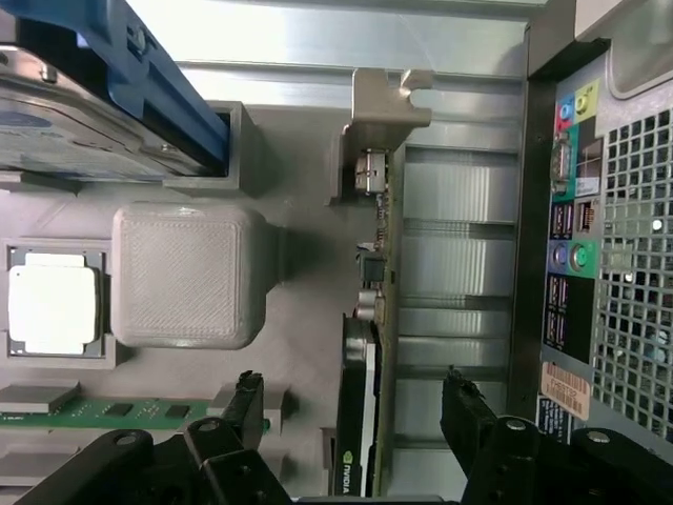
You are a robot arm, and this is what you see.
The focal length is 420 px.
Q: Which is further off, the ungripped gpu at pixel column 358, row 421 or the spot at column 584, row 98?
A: the spot at column 584, row 98
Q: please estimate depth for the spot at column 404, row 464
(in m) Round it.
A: 0.23 m
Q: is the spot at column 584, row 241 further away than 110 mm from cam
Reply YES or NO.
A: YES
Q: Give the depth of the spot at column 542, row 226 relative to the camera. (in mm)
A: 211 mm
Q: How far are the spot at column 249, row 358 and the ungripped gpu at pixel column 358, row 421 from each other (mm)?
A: 90 mm
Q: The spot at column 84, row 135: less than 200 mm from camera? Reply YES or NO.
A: YES
